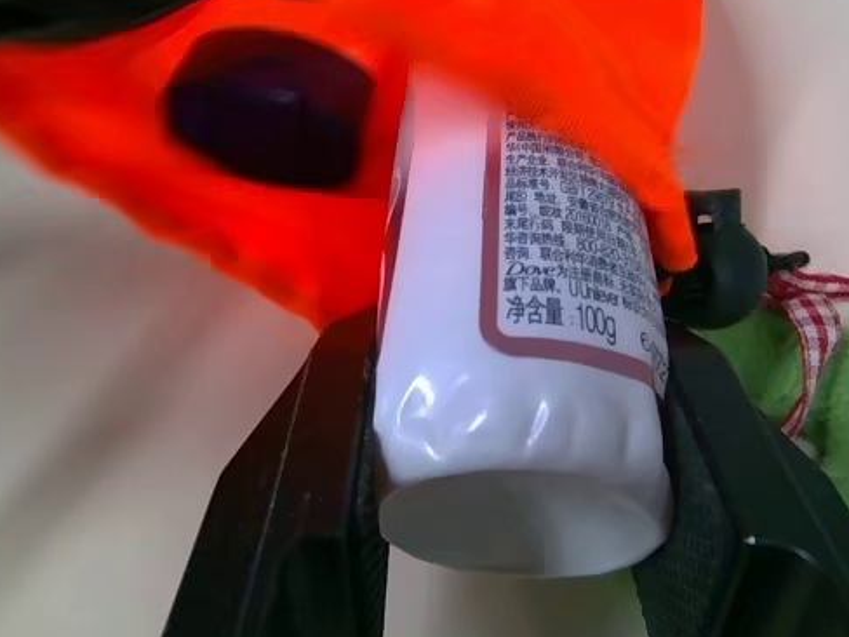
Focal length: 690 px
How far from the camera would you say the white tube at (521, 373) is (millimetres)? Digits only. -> 62
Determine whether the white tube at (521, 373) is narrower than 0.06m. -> yep
